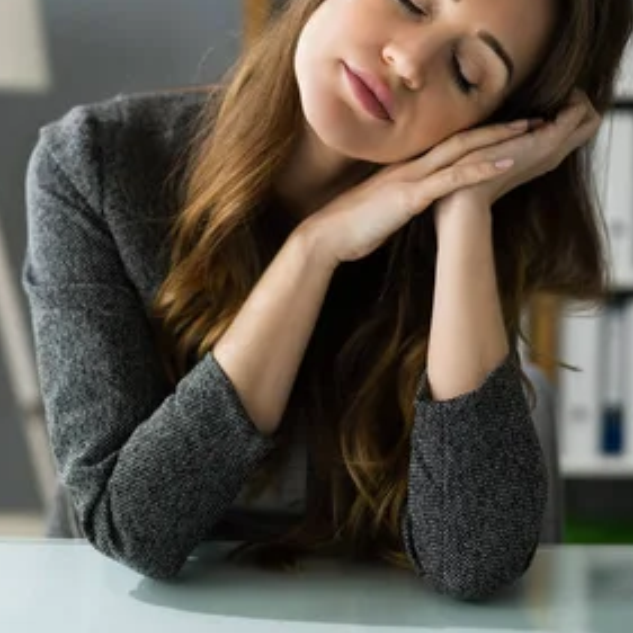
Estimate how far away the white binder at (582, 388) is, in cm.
275.0
